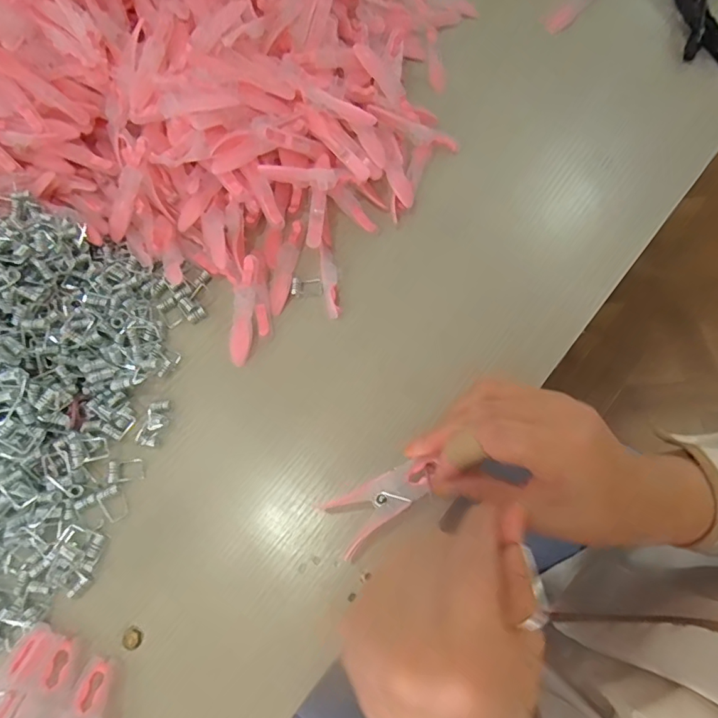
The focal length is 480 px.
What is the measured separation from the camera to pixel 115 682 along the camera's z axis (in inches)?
10.24

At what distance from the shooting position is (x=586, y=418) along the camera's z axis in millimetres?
243

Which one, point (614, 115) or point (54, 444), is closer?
point (54, 444)

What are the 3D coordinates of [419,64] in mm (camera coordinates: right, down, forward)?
(56, -273, 440)

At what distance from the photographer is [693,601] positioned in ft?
0.857

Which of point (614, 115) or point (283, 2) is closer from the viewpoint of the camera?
point (283, 2)

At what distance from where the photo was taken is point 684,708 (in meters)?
0.196

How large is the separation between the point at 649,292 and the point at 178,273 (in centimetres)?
109.0

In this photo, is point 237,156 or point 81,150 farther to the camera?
point 81,150

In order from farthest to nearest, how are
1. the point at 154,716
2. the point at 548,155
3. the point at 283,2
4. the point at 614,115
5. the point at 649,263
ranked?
the point at 649,263 > the point at 548,155 > the point at 614,115 > the point at 283,2 > the point at 154,716

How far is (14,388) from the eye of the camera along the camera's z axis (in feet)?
0.968

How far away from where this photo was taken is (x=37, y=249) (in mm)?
336

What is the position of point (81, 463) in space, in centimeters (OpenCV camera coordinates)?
(-17.8, 6.7, 30.5)

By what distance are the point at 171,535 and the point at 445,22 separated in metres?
0.500

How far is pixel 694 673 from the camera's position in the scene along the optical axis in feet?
0.667

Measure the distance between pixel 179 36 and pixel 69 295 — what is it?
0.705 ft

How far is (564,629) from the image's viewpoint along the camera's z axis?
0.312 m

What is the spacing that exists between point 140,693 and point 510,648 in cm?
20.8

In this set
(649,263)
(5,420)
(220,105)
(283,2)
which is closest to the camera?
(5,420)

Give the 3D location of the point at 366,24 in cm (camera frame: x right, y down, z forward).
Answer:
(0.6, -29.2, 41.5)

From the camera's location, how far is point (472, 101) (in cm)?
56.2

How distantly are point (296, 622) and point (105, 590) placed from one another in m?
0.116

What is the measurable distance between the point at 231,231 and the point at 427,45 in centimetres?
26.4
